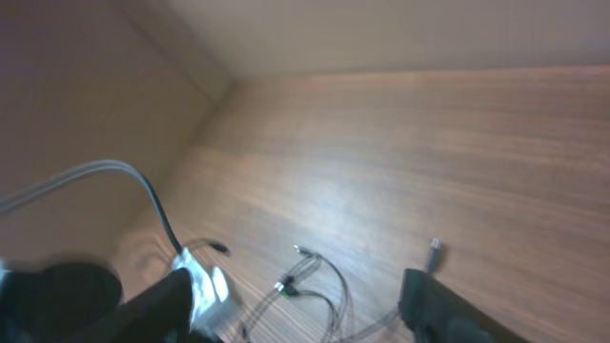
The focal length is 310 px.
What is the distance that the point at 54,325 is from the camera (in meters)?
0.17

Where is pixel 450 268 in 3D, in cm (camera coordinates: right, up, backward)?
(19.5, -12.8, -40.4)

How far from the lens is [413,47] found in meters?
0.60

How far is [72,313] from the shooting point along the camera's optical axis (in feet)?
0.58

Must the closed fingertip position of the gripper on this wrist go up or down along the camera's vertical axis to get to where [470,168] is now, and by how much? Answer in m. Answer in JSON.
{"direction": "up", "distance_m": 0.039}

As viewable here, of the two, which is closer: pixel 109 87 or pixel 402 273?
pixel 402 273

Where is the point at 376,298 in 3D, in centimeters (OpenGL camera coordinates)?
(10.5, -18.0, -43.2)

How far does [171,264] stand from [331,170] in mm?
433

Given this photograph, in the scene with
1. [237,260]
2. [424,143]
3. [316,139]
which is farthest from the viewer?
[316,139]

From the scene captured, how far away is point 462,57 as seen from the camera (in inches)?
22.16

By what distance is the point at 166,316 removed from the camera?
0.251 ft

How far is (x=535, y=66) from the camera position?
0.49 meters

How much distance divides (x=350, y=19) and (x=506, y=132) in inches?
14.13

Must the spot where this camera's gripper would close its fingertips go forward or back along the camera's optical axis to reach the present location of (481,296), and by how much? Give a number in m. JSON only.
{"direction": "forward", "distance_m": 0.275}

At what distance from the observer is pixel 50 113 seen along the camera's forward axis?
2.490 feet

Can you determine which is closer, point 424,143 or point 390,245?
point 390,245

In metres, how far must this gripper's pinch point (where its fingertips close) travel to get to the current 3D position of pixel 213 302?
0.18

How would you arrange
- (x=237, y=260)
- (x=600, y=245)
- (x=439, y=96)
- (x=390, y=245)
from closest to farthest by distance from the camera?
1. (x=600, y=245)
2. (x=390, y=245)
3. (x=439, y=96)
4. (x=237, y=260)

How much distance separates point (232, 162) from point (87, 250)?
1.615ft

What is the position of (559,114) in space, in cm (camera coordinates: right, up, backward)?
(36.5, 8.0, -43.4)

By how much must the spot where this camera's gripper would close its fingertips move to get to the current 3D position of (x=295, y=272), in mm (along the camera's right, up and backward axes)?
(-10, -138, -432)

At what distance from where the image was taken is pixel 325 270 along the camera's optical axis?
49.9 centimetres

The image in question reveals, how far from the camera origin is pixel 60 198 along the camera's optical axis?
0.80 metres

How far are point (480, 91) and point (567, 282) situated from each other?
1.041 ft

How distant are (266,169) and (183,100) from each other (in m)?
0.44

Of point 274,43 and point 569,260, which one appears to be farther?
point 274,43

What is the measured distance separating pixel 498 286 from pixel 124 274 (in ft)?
2.71
